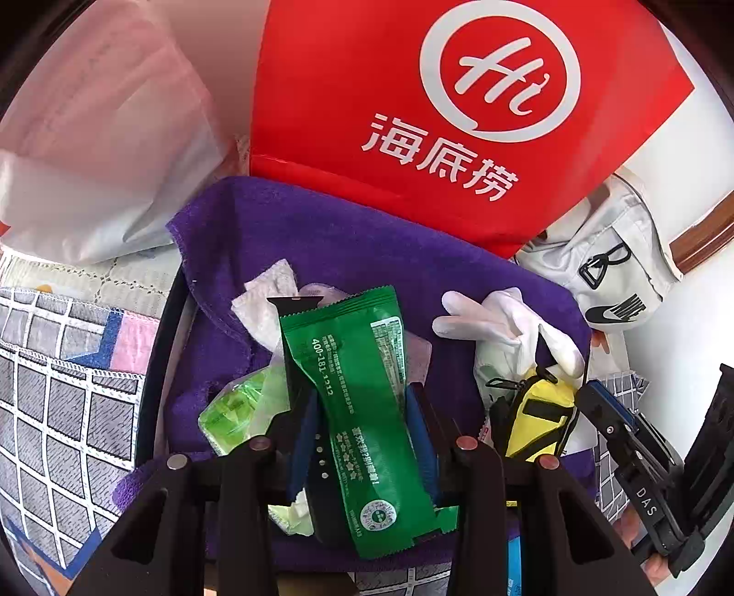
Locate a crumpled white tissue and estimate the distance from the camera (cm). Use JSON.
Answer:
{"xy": [266, 307], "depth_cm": 14.7}

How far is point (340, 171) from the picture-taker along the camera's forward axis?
0.508 ft

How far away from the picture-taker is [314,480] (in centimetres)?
10.7

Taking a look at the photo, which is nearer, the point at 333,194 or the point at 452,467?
the point at 452,467

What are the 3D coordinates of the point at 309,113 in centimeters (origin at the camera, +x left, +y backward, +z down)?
(2.8, -11.7, -10.8)

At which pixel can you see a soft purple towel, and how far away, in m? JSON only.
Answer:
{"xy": [349, 248], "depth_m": 0.181}

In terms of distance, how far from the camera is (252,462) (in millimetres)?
68

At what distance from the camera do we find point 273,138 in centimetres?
13.3

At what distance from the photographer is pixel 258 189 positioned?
0.15 m

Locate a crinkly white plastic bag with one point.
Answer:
[92,151]

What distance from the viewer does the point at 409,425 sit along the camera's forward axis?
10.8cm

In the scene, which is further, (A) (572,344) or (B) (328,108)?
(A) (572,344)

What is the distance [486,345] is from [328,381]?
0.12 m

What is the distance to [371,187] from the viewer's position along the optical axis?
0.539 ft

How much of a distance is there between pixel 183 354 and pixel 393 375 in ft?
0.36

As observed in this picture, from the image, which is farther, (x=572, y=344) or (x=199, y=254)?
(x=572, y=344)

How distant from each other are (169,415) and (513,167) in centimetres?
23.5

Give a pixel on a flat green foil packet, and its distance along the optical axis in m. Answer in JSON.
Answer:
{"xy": [363, 413], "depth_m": 0.114}

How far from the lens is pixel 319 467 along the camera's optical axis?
0.357 ft

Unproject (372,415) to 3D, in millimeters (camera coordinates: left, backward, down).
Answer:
(-4, -113, 40)

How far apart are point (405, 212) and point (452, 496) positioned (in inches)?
6.64

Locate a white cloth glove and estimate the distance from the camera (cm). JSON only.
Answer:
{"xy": [500, 317], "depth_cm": 18.3}
